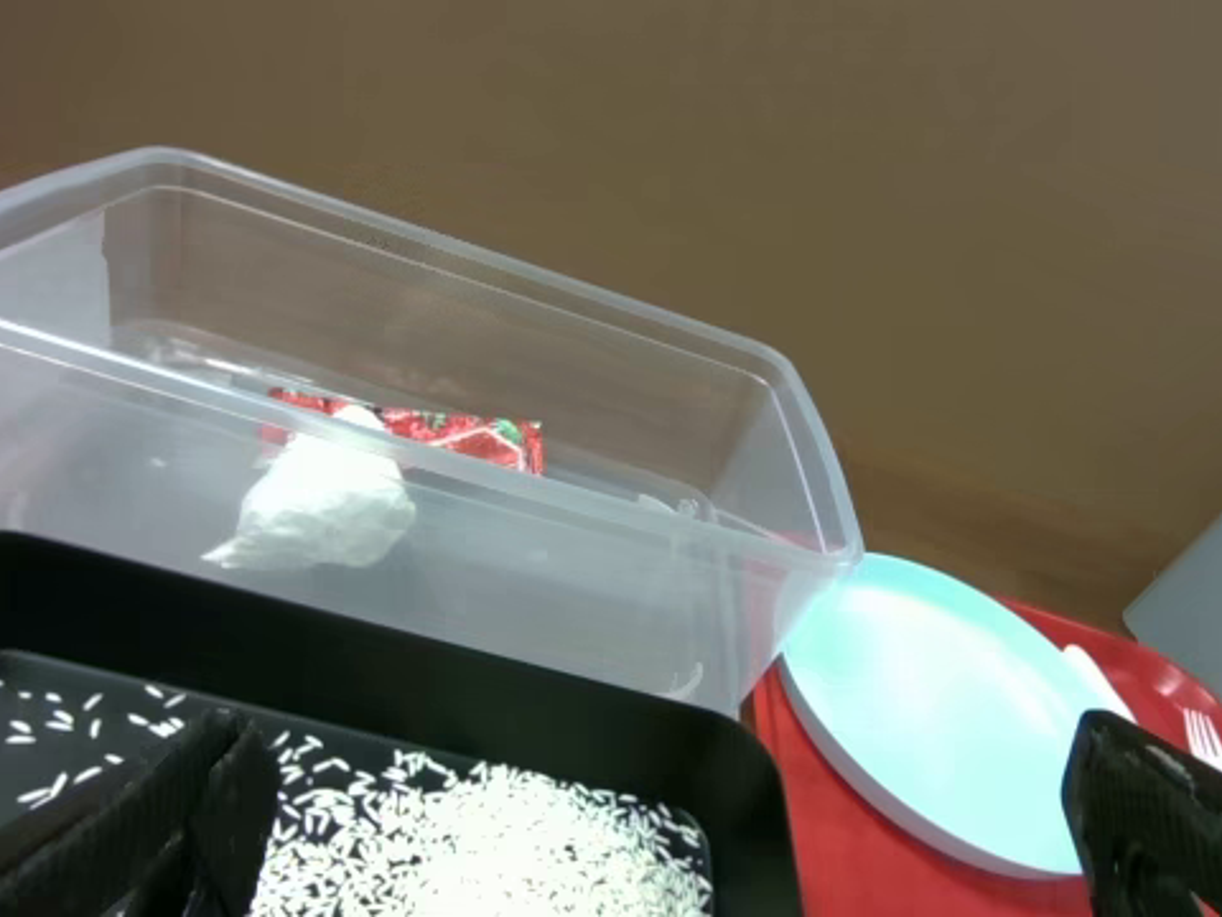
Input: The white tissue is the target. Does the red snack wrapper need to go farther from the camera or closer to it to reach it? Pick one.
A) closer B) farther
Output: A
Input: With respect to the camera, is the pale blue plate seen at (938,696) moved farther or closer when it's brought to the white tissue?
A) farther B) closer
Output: B
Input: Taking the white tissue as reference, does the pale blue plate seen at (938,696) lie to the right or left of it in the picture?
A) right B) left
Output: A
